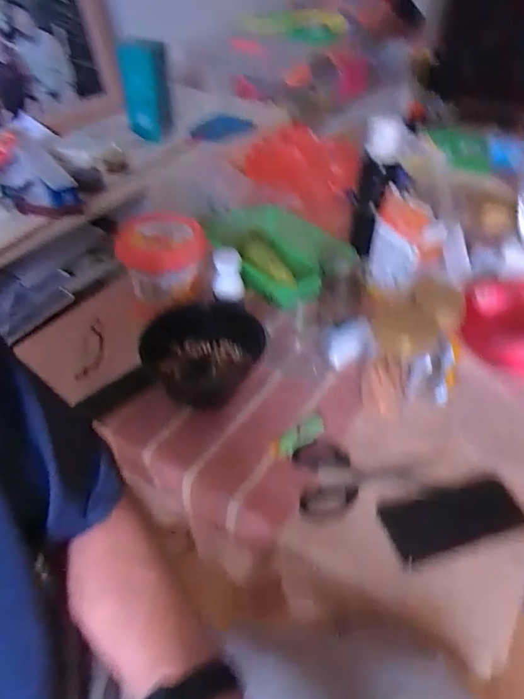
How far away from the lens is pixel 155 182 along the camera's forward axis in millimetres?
1029

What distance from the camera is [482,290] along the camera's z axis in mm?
840

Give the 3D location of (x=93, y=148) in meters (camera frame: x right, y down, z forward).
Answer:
(-0.359, -0.429, 1.075)

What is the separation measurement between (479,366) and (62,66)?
1.097 metres

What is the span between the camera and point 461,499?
57.4cm

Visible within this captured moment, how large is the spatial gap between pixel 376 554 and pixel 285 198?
743 millimetres

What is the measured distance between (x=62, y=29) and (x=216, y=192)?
522 mm

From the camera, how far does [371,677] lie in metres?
0.411

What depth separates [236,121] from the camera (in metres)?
1.186

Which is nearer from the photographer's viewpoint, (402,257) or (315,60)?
(402,257)

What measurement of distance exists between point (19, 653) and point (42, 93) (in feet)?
3.675

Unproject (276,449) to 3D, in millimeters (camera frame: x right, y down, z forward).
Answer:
(18, 125, 627)

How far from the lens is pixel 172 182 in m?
1.023

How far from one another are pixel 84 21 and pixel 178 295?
30.74 inches

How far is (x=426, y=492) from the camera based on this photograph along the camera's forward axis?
0.587m

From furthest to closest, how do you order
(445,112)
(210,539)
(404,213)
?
1. (445,112)
2. (404,213)
3. (210,539)

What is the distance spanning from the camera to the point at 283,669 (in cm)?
42.9

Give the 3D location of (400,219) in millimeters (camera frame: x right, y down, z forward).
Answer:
(209, -196, 760)

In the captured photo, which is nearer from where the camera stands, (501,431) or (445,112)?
(501,431)

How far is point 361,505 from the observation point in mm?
584

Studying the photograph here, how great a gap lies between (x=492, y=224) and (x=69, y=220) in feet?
2.394

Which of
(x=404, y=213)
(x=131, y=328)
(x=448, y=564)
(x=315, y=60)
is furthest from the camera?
(x=315, y=60)
